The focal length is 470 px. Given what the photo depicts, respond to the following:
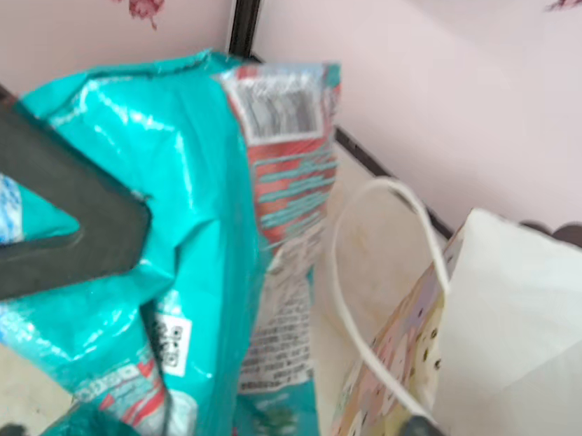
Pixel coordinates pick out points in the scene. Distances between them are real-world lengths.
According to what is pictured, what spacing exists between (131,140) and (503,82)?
1.922 ft

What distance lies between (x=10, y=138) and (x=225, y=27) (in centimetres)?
78.8

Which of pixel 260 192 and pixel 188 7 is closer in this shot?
pixel 260 192

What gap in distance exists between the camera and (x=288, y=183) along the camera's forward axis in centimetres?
12.9

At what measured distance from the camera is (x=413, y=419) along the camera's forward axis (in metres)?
0.098

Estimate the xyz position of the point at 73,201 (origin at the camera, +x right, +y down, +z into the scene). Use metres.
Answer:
(-0.046, -0.003, 0.093)

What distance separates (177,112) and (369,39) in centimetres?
63.8

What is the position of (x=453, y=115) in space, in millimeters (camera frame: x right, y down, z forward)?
(207, -130, 655)

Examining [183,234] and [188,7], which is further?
[188,7]

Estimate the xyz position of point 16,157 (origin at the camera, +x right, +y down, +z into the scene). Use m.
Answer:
(-0.054, -0.011, 0.084)

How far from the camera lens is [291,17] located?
75.9 centimetres

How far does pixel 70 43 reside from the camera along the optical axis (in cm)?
59.8

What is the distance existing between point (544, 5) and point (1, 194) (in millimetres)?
582

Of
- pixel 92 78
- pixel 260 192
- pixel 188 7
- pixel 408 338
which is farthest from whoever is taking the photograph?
pixel 188 7

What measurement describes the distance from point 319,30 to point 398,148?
21.0 centimetres

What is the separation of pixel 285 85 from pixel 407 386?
20.8 cm

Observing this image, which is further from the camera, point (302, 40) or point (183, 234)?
point (302, 40)

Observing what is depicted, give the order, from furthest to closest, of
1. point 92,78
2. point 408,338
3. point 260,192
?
point 408,338
point 260,192
point 92,78

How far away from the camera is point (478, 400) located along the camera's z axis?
0.467 metres

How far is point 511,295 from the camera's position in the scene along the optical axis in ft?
1.230

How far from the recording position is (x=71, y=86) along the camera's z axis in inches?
3.78

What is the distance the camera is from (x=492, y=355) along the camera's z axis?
0.426m

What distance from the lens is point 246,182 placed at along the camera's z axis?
113mm
